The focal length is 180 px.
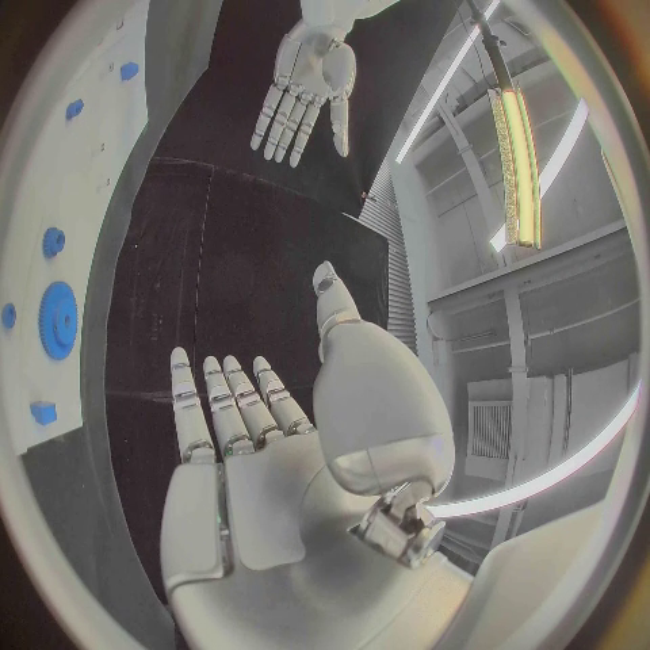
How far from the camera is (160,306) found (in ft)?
1.882

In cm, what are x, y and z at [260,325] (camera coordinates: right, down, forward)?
(-27.0, 0.3, 82.3)

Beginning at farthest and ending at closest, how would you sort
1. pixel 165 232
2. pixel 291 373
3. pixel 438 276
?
pixel 438 276, pixel 291 373, pixel 165 232

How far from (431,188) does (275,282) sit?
2719 mm

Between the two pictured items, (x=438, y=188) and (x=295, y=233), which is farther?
(x=438, y=188)

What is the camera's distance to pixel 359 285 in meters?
1.175

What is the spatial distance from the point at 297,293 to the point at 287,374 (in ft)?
1.086

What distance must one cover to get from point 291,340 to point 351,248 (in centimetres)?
62.9

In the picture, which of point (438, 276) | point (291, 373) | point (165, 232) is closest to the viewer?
point (165, 232)

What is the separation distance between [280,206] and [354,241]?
20.79 inches

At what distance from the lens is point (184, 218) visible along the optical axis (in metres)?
0.614

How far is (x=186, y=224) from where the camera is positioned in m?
0.620

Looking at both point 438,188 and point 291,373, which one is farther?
point 438,188

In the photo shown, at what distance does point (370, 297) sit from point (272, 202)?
77.5cm

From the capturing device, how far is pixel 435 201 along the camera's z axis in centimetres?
220.5

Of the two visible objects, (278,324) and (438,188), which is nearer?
(278,324)

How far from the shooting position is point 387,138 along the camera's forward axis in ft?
2.966

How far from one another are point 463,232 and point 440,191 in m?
0.668

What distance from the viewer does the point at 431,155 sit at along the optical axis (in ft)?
6.284

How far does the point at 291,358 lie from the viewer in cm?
89.5

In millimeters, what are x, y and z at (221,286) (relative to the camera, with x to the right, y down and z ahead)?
(-430, -136, 732)

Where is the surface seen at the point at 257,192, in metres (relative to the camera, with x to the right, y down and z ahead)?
(-0.304, -0.527, 0.792)

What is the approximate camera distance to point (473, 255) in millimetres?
1694
